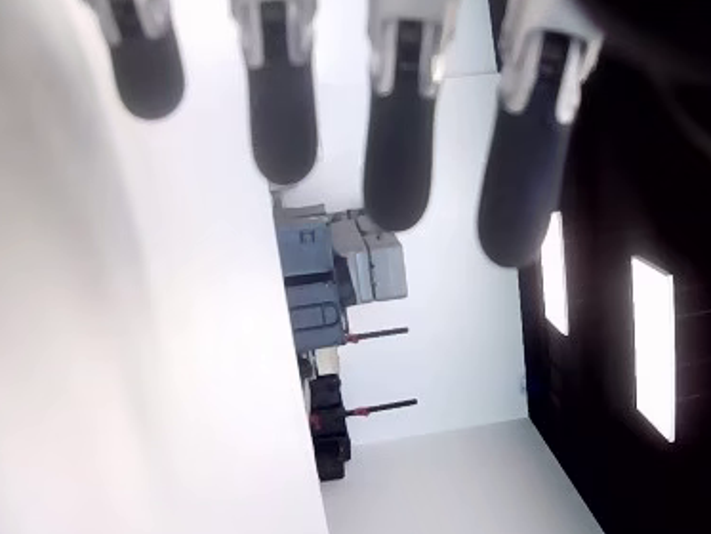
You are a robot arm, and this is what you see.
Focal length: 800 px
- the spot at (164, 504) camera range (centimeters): 15.6
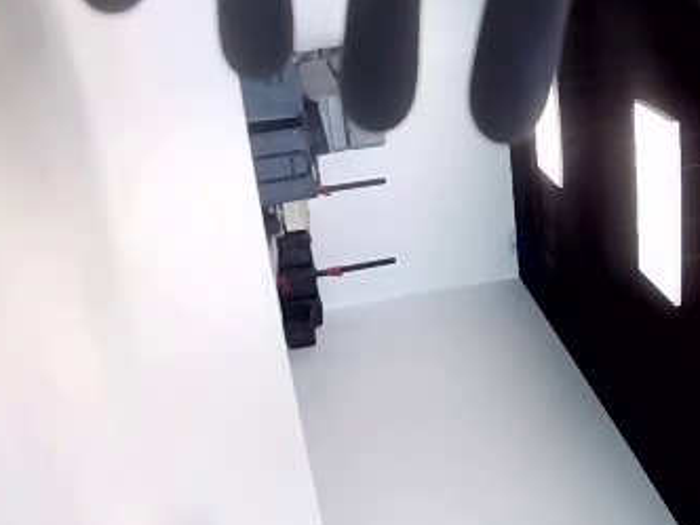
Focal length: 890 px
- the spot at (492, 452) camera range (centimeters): 417.1
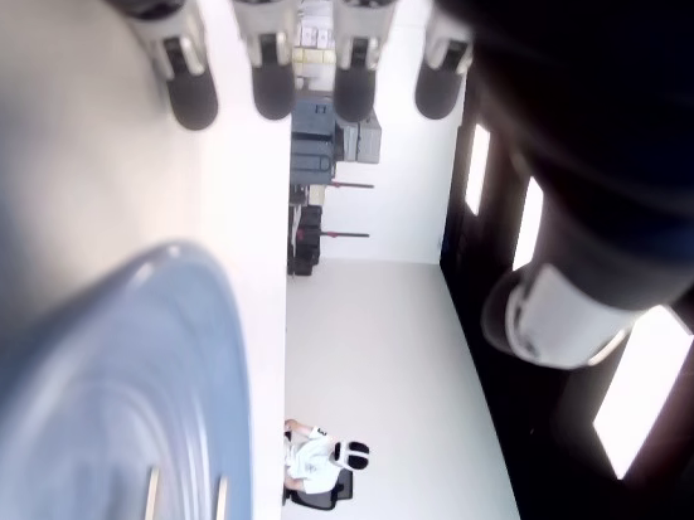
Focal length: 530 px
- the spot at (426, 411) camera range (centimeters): 378.7
